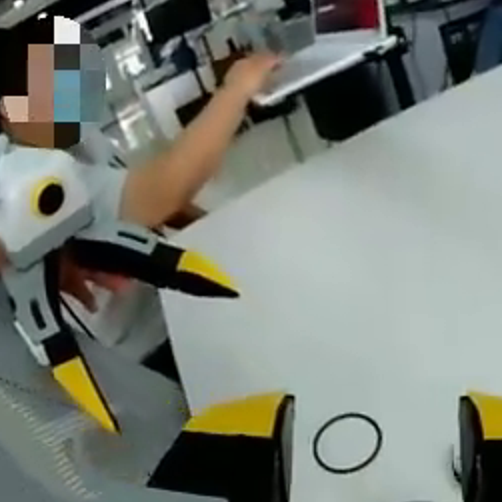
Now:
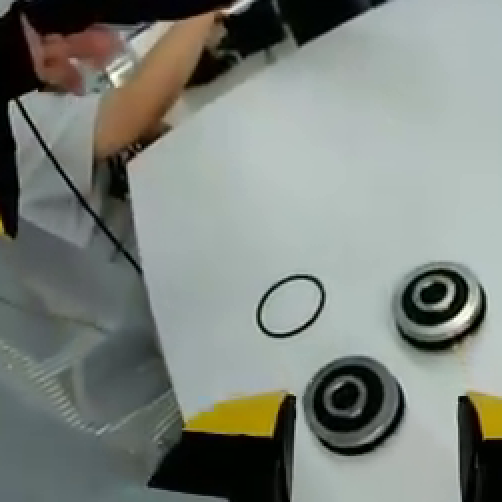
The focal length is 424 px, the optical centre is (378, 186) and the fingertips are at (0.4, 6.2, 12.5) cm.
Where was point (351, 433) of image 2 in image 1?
out of view
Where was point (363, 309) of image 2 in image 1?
[421, 454]
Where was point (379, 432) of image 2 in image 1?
out of view
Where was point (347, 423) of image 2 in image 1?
out of view
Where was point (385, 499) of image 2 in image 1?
out of view
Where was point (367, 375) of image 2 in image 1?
out of view
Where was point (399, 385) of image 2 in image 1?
out of view
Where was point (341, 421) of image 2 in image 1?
out of view
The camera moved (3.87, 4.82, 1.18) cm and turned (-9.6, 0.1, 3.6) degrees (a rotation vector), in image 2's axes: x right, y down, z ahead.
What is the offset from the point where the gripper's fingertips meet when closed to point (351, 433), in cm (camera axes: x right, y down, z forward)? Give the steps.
Same point in image 1: out of view, so can't triangulate
Depth by eye ≈ 14.7 cm
Right of the camera ≈ -1.1 cm
Down from the camera ≈ 9.8 cm
From the fingertips = (right, down, depth) − fingertips = (-1.1, 9.8, 14.7) − (0.4, 6.2, 12.5) = (-1.5, 3.6, 2.2) cm
Between the fingers? no
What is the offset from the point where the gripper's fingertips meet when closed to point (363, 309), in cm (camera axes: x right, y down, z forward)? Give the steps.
Same point in image 1: (421, 454)
Lens distortion: too large to triangulate
Depth by eye ≈ 21.5 cm
Right of the camera ≈ -0.8 cm
Down from the camera ≈ 6.4 cm
From the fingertips = (right, down, depth) − fingertips = (-0.8, 6.4, 21.5) − (0.4, 6.2, 12.5) = (-1.2, 0.2, 9.0) cm
Between the fingers? no
